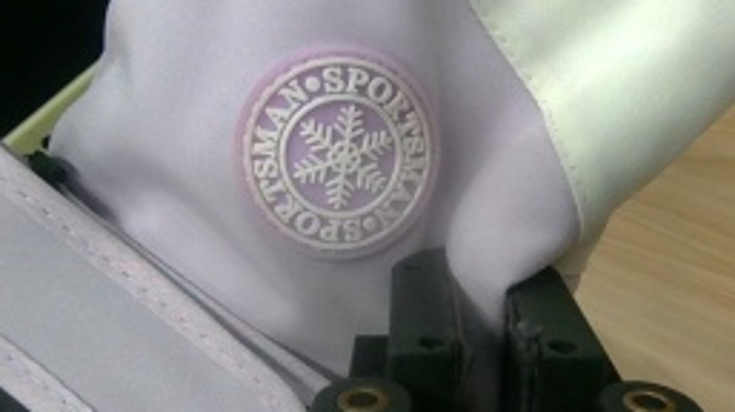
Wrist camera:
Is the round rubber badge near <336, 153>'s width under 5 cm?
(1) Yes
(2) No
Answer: (1)
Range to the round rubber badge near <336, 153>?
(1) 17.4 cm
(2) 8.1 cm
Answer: (2)
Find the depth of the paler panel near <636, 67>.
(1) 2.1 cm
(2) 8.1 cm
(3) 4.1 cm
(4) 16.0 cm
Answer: (2)
